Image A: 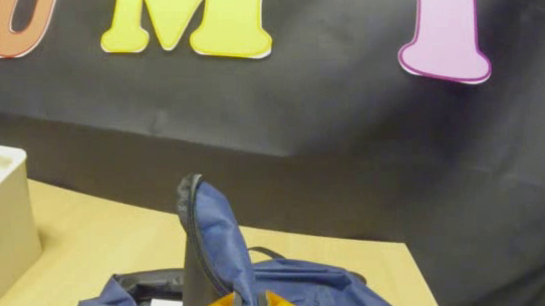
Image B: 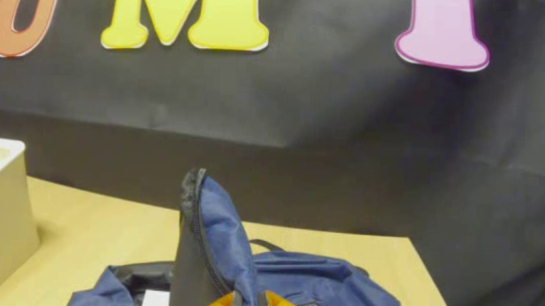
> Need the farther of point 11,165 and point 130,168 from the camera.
point 130,168
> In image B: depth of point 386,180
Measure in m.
around 0.559 m
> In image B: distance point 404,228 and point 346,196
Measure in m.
around 0.138 m
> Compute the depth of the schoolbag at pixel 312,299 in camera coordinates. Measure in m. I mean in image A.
around 0.384 m
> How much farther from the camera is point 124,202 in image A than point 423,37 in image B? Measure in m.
0.198 m
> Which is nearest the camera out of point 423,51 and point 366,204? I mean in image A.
point 423,51
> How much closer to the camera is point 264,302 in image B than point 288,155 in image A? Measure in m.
0.442 m
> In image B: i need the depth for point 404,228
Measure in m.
around 0.579 m
